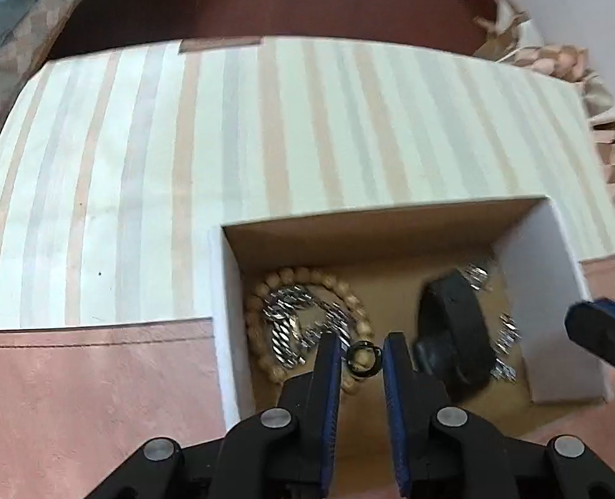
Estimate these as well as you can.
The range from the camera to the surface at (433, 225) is 196 millimetres.
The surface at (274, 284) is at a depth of 219 millimetres.
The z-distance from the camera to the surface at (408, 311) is 225 millimetres.
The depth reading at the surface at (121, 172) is 251 millimetres.
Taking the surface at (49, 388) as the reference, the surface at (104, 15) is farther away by 774 millimetres.
